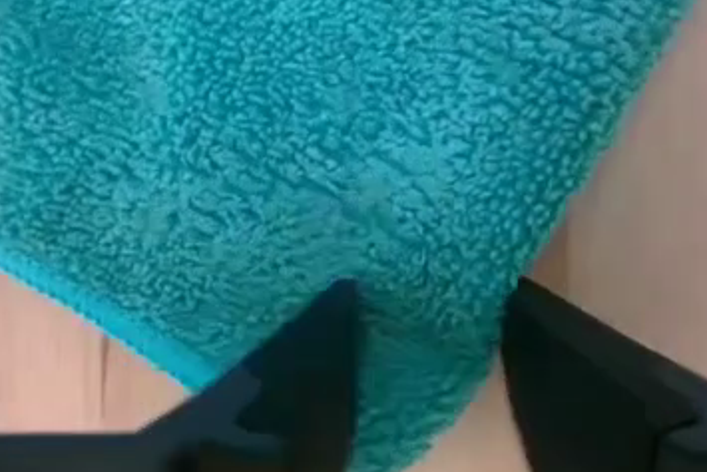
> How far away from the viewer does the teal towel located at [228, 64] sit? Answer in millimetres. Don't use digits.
One hundred six millimetres
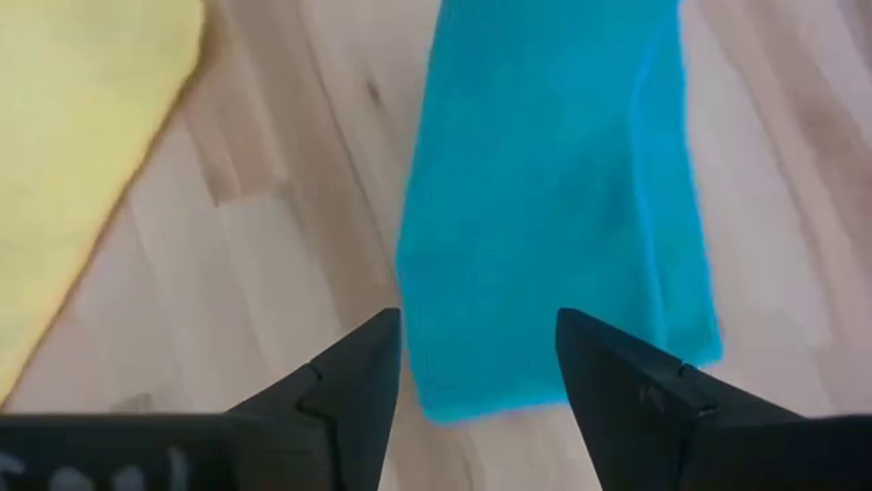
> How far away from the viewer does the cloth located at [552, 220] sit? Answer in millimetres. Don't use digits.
Two hundred twenty-nine millimetres
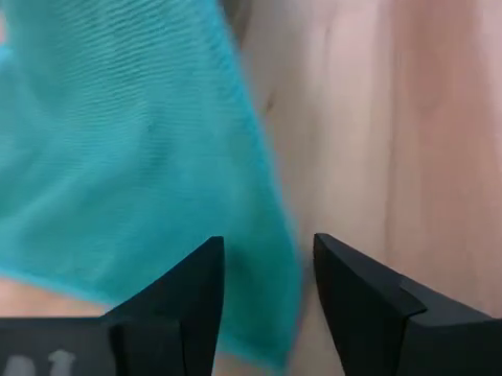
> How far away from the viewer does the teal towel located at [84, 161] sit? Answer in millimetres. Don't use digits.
One hundred fifty-one millimetres
